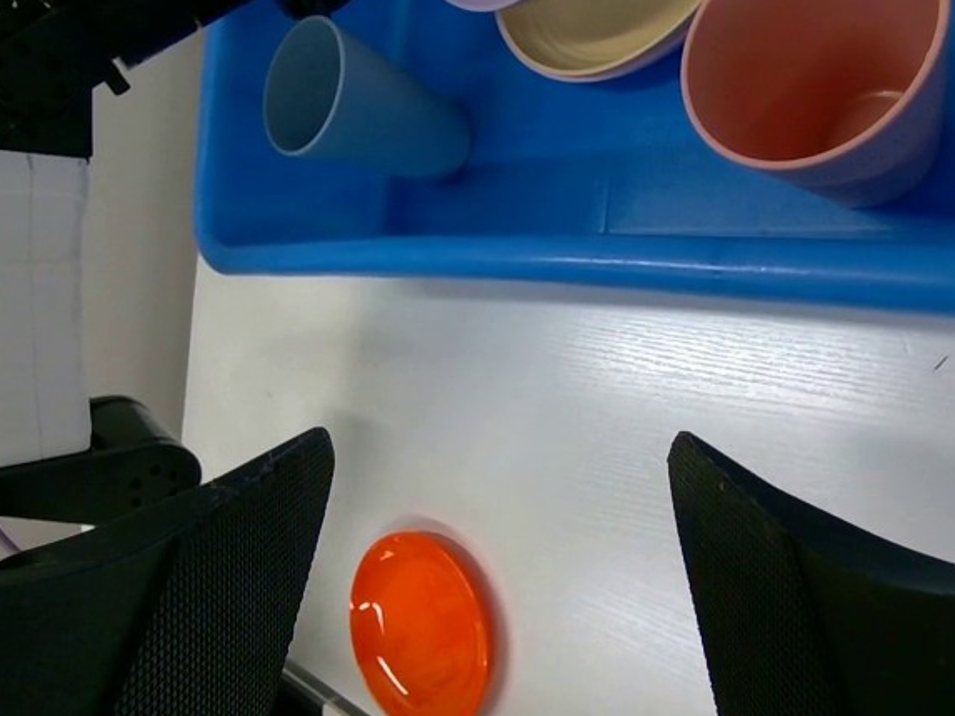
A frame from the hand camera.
Input: Hand placement for shoving the blue cup away from the gripper: left or right side of it, from the camera's view?
Output: right
Input: Would the blue cup survive a crop that discards everything to the right of the gripper?
Output: yes
